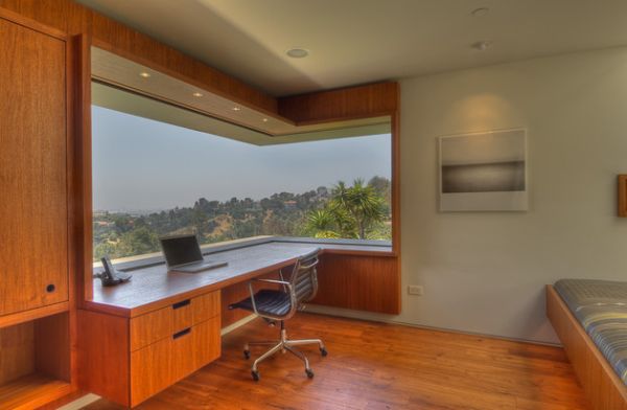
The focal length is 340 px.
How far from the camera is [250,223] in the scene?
14.3 ft

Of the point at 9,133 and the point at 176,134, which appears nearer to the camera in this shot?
the point at 9,133

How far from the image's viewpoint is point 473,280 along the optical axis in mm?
3215

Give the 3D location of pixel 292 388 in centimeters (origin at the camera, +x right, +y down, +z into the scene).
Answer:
(-15, 126, 232)

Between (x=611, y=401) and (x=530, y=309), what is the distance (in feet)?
5.41

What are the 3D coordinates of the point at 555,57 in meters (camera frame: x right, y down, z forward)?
(2.08, -1.27, 2.90)

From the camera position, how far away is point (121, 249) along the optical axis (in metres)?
2.75

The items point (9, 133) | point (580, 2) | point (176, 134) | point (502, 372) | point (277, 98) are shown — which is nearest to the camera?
point (9, 133)

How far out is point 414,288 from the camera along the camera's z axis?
11.3 feet

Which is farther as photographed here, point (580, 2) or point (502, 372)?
point (502, 372)

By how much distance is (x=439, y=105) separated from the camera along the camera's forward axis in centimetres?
330

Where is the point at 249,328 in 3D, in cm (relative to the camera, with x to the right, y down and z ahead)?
(-65, 125, 343)

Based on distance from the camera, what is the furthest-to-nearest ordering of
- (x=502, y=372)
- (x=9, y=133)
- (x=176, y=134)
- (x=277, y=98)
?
(x=277, y=98)
(x=176, y=134)
(x=502, y=372)
(x=9, y=133)

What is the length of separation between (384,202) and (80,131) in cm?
291

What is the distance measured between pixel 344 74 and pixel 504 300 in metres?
2.58

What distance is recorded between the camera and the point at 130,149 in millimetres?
2818

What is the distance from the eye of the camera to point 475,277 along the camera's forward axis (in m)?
3.21

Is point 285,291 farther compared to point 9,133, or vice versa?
point 285,291

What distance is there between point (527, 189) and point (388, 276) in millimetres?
1495

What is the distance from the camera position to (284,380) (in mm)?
2430

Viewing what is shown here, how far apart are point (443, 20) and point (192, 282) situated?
2428mm

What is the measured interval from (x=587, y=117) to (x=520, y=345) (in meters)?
2.03

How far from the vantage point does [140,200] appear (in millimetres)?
2922
